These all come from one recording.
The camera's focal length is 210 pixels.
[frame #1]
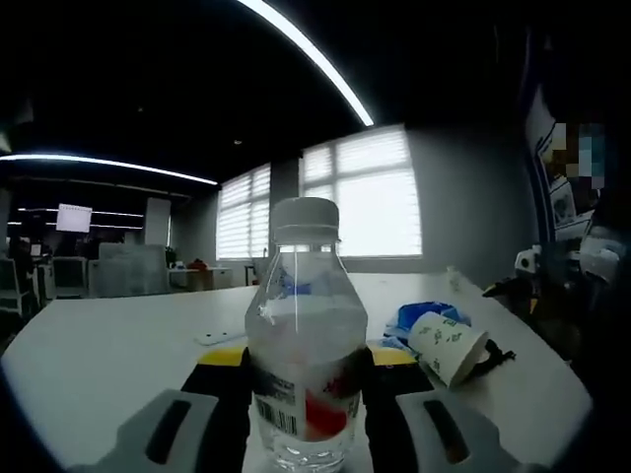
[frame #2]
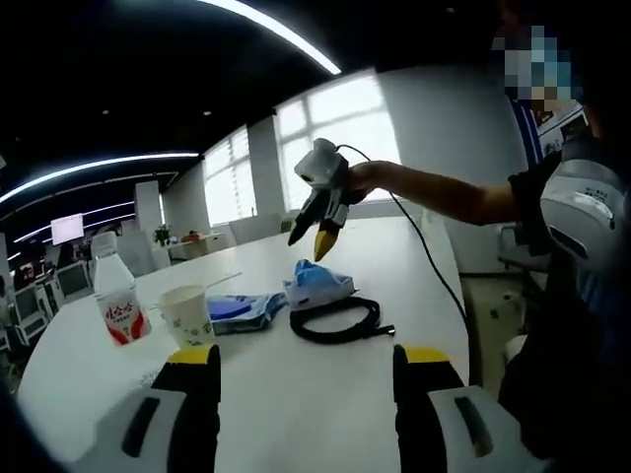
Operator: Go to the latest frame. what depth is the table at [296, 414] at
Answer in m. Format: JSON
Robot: {"answer_m": 0.13}
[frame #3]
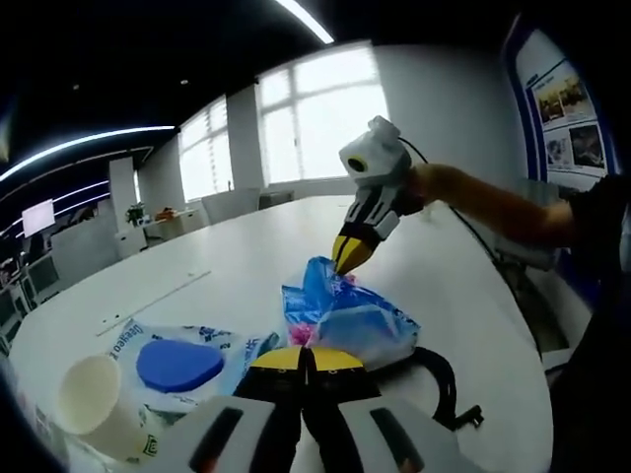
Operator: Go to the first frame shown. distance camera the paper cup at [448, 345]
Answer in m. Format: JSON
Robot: {"answer_m": 0.16}
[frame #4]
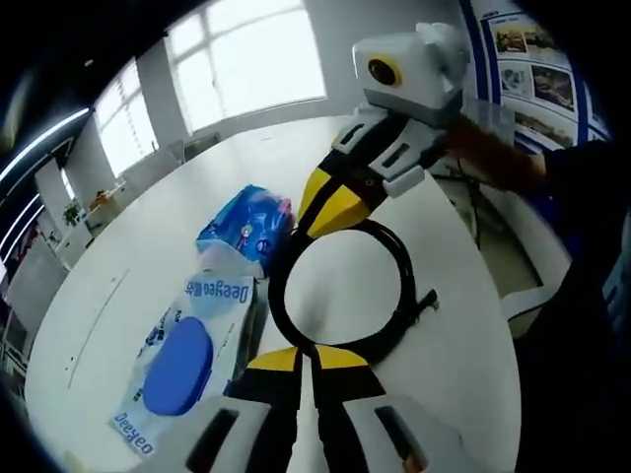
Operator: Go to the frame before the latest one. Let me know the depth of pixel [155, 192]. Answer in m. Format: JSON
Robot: {"answer_m": 4.56}
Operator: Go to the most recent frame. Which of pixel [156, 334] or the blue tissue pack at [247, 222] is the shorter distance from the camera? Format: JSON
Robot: {"answer": "pixel [156, 334]"}
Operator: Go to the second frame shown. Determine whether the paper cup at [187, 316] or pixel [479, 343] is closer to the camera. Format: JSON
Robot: {"answer": "paper cup at [187, 316]"}
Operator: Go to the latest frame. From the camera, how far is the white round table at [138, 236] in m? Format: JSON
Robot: {"answer_m": 0.39}
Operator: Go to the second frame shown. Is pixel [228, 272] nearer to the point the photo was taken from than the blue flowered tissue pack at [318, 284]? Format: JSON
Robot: {"answer": false}
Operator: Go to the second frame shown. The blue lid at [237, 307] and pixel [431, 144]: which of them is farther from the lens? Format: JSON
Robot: {"answer": "pixel [431, 144]"}
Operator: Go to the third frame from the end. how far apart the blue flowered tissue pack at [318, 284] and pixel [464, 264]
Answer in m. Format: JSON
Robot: {"answer_m": 2.31}
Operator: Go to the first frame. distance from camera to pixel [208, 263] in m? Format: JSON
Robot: {"answer_m": 4.81}
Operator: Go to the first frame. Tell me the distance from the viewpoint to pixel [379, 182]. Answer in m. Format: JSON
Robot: {"answer_m": 2.52}
